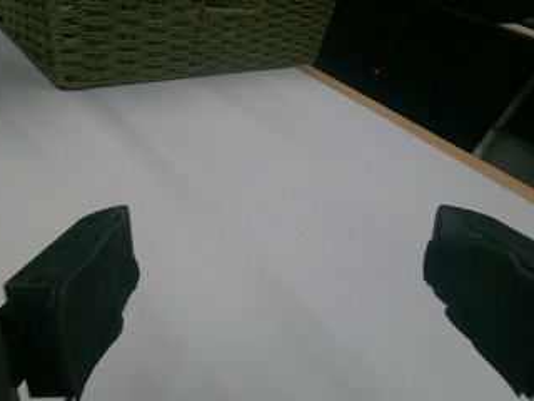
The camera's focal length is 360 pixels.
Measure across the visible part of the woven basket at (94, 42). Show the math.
Actual size: about 36.3 cm
Opposite edges: (17, 44), (319, 44)
Apparent size = 319 - 17 = 302 px
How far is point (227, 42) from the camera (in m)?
0.407
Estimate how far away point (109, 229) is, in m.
0.082
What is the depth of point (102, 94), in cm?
33.1
